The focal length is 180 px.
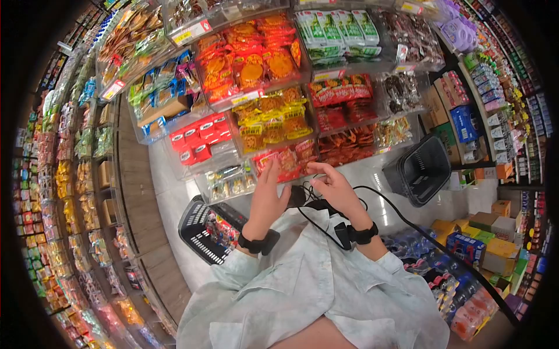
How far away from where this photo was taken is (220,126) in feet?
2.145

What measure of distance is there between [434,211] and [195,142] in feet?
7.116

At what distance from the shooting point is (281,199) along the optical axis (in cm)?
41.9

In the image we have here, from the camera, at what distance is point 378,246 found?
0.359 m

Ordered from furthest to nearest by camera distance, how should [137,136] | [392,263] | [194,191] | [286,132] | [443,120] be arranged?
[194,191]
[443,120]
[286,132]
[137,136]
[392,263]

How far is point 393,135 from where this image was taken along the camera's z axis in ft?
2.602

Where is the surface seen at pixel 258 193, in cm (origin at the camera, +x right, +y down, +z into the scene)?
(-6.5, 3.5, 42.3)

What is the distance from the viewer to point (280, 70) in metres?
0.442

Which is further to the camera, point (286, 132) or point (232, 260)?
point (286, 132)

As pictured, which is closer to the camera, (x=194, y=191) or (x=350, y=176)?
(x=350, y=176)

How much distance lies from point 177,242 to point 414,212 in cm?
238.0

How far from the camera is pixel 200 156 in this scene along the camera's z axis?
0.717 m

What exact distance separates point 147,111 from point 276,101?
46.8 cm

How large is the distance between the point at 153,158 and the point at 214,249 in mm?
1136

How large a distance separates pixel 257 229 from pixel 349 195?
0.218 meters

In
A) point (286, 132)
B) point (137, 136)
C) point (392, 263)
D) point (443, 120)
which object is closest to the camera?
point (392, 263)

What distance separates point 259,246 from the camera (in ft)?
1.318

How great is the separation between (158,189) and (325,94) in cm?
170.3

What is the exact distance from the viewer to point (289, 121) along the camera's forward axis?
67.7 centimetres

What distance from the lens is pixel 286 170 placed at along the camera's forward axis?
2.599ft

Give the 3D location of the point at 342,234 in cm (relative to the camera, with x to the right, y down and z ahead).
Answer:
(13.5, 13.2, 39.6)

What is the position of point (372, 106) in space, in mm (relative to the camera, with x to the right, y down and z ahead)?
(393, -325, 694)

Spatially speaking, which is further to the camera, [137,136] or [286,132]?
[286,132]
